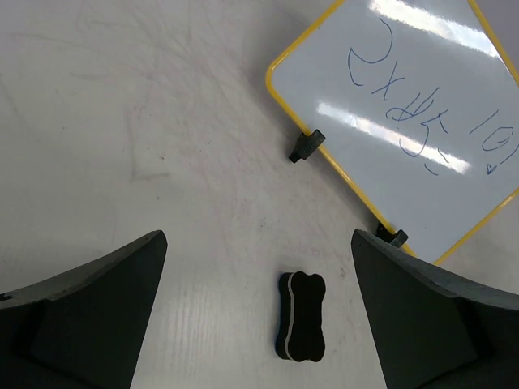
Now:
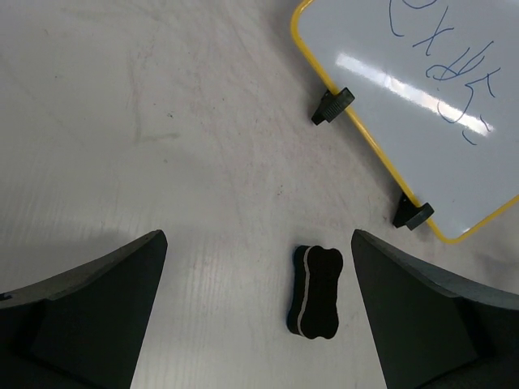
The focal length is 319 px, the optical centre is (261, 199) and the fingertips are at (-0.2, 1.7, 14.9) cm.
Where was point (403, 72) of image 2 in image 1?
[366, 114]
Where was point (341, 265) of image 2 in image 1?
[324, 289]
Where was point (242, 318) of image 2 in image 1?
[231, 343]
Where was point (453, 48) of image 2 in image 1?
[406, 93]
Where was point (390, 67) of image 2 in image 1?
[354, 111]
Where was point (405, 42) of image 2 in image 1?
[365, 90]
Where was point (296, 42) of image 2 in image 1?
[271, 94]
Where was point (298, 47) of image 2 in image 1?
[274, 97]
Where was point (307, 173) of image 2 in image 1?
[288, 206]
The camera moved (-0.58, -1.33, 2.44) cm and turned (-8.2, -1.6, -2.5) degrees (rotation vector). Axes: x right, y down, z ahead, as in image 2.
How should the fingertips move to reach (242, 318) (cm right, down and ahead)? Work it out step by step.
In image 1: (231, 343)
Lens distortion: small
Corrected for the turn = (231, 343) rotated by (8.2, 1.6, 2.5) degrees = (236, 290)
Parallax in y = 290 - 318 = -28 px
Pixels from centre = 290 - 199 = 91 px
Depth = (focal length * move down - pixels from centre * move ahead) / parallax = (319 * (-1.33) - 91 * 2.44) / (-28) = (-424.27 - 222.04) / (-28) = -646.31 / (-28) = 23.1 cm
Right of the camera = (x - centre x) * depth / focal length = (242 - 261) * 23.1 / 319 = -1.4 cm
Down from the camera = (y - centre y) * depth / focal length = (318 - 199) * 23.1 / 319 = 8.6 cm
Offset = (right, down, depth) - fingertips = (-1.4, 8.6, 23.1) - (-0.2, 1.7, 14.9) = (-1.2, 6.9, 8.2) cm
Between the fingers? no
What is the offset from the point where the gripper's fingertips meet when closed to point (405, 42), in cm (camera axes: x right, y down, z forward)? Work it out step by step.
In image 1: (365, 90)
Lens distortion: small, but there's too little parallax to triangulate reliably
Depth by eye: about 26.9 cm
Right of the camera: about 12.3 cm
Down from the camera: about -13.4 cm
Offset = (right, down, depth) - fingertips = (12.3, -13.4, 26.9) - (-0.2, 1.7, 14.9) = (12.5, -15.1, 12.0) cm
Between the fingers? no
